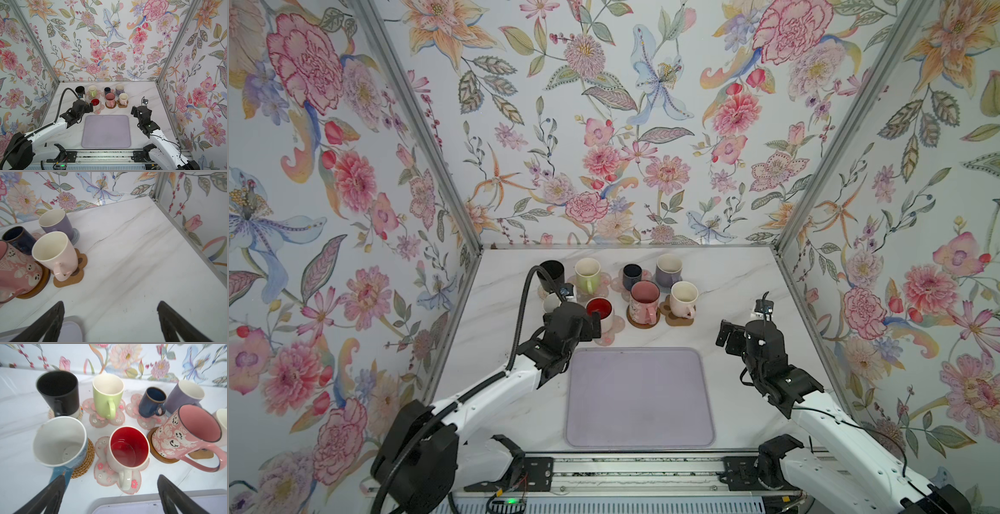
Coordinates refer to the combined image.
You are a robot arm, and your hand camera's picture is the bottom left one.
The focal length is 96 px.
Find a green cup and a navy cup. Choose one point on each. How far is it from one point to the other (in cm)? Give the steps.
Green cup: pixel (106, 395), depth ≈ 22.6 cm
Navy cup: pixel (151, 401), depth ≈ 27.6 cm
Offset in the image plane ≈ 12.9 cm
Depth offset = 27.6 − 22.6 = 5.0 cm
Total distance = √(offset in the image plane² + depth offset²) = √(12.9² + 5.0²) = 13.8 cm
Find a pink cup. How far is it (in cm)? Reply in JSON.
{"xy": [182, 432], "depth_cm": 18.4}
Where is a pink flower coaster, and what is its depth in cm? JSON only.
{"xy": [103, 473], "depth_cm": 23.6}
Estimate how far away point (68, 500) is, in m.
0.203
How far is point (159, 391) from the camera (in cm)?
30.3
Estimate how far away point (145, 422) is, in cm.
33.3
